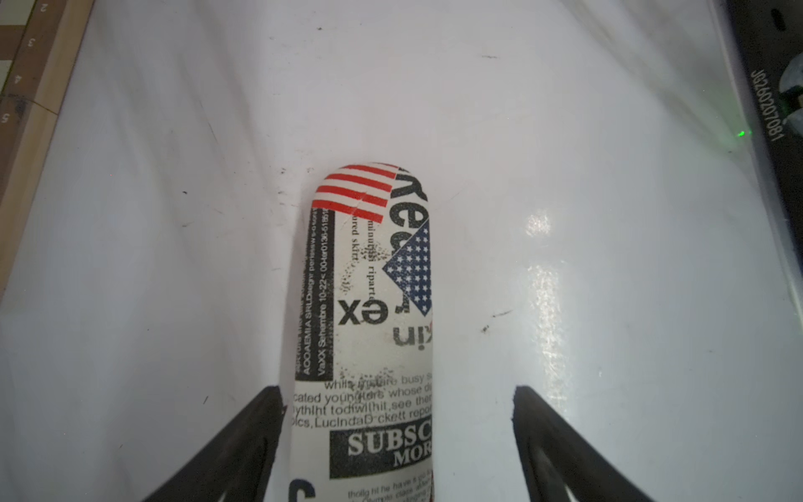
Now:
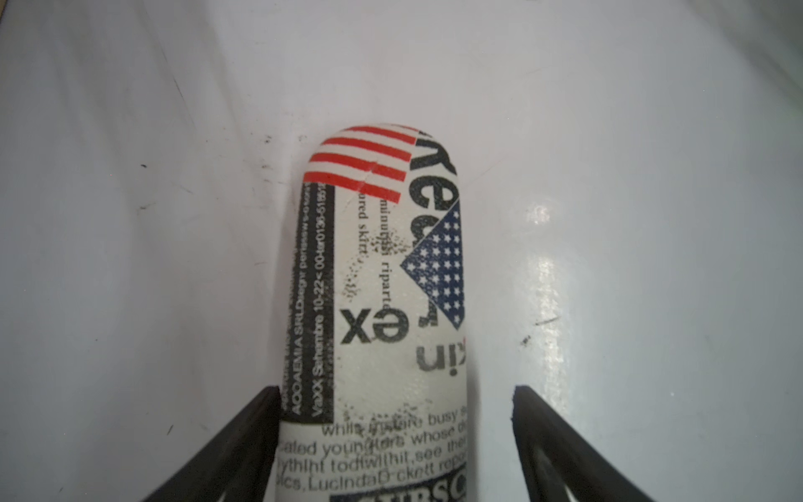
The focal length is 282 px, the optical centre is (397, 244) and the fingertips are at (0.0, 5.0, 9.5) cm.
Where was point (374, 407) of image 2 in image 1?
[362, 370]
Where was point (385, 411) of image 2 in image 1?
[370, 373]
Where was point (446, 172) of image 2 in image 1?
[418, 199]
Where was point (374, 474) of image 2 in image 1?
[362, 417]
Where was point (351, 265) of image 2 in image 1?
[346, 268]
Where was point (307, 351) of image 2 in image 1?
[314, 329]
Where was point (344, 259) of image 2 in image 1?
[341, 264]
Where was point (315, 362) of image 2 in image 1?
[320, 337]
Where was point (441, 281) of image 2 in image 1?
[412, 280]
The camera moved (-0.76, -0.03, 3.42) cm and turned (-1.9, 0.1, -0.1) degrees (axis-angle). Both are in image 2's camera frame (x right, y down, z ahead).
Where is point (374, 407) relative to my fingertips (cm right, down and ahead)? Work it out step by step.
Same point in image 1: (362, 370)
Lens distortion: small
With the camera's turn undone = (362, 370) rotated by (1.9, -0.1, 0.1) degrees = (362, 359)
Parallax in y = 359 - 407 = -48 px
Pixels from centre = 359 - 244 = 115 px
Depth = (focal length * move down - pixels from centre * move ahead) / parallax = (282 * (-0.03) - 115 * 3.42) / (-48) = (-8.46 - 393.3) / (-48) = -401.76 / (-48) = 8.4 cm
Right of the camera ~ -0.7 cm
Down from the camera ~ 4.5 cm
From the fingertips = (right, down, depth) - fingertips = (-0.7, 4.5, 8.4) - (0.0, 5.0, 9.5) = (-0.7, -0.5, -1.1) cm
Between the fingers? maybe
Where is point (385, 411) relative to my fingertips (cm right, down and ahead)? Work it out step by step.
Same point in image 1: (370, 373)
Lens distortion: small
With the camera's turn undone = (370, 373) rotated by (1.9, -0.1, 0.1) degrees = (370, 362)
Parallax in y = 362 - 411 = -49 px
Pixels from centre = 362 - 244 = 118 px
Depth = (focal length * move down - pixels from centre * move ahead) / parallax = (282 * (-0.03) - 118 * 3.42) / (-49) = (-8.46 - 403.56) / (-49) = -412.02 / (-49) = 8.4 cm
Right of the camera ~ -0.4 cm
Down from the camera ~ 4.7 cm
From the fingertips = (right, down, depth) - fingertips = (-0.4, 4.7, 8.4) - (0.0, 5.0, 9.5) = (-0.4, -0.3, -1.1) cm
Between the fingers? yes
